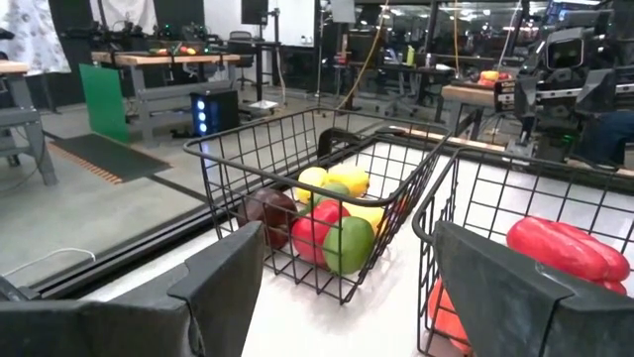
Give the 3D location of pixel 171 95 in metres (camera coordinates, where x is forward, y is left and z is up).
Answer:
(3.113, 1.446, 0.838)

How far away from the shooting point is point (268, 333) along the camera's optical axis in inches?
10.63

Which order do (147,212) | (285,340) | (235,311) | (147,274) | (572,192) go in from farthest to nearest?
1. (147,212)
2. (572,192)
3. (147,274)
4. (285,340)
5. (235,311)

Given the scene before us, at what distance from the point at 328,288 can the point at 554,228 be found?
0.205 meters

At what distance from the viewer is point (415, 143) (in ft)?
2.536

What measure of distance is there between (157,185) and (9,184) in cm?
101.0

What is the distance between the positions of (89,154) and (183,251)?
124.84 inches

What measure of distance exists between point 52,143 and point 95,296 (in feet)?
12.155

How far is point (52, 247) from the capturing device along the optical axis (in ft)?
5.449

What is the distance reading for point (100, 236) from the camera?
1769 millimetres

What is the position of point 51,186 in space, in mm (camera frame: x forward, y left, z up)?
(2263, 1919, -37)

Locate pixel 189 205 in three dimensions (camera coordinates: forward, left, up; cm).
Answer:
(212.2, 86.4, -15.9)

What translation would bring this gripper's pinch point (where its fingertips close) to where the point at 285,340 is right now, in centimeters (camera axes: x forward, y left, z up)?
(15.5, 3.9, -11.2)

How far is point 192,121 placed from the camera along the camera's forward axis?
3.302m

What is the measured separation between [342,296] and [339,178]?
197 mm

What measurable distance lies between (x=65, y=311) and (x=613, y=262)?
0.312 metres

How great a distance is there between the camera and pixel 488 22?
11.771 feet

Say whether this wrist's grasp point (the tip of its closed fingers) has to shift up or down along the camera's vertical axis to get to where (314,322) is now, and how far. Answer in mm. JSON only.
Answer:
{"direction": "down", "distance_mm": 105}

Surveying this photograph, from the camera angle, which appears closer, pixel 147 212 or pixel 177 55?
pixel 147 212

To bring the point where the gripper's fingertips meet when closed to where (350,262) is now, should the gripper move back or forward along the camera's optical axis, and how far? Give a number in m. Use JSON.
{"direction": "forward", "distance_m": 0.187}

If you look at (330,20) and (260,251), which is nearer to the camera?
(260,251)

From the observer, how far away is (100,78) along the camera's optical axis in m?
2.966

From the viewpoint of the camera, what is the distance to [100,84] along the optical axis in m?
2.997

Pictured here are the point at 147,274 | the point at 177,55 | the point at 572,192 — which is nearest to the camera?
the point at 147,274

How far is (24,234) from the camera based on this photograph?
1.747 m

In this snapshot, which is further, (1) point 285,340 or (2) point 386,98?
(2) point 386,98

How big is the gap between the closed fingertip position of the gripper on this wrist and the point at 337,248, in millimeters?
189
